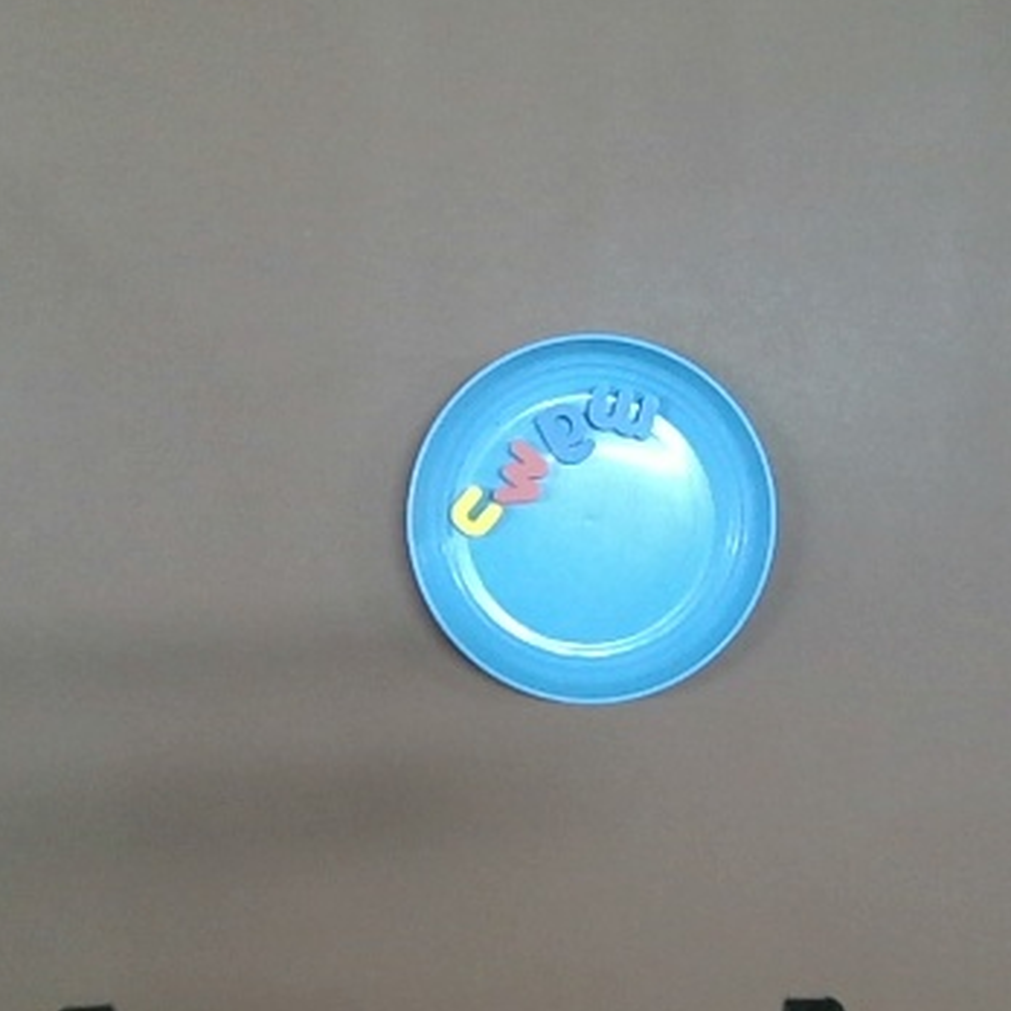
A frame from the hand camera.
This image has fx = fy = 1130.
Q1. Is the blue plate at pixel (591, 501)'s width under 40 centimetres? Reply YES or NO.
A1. YES.

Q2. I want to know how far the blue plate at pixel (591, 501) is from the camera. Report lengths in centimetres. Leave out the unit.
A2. 61.9

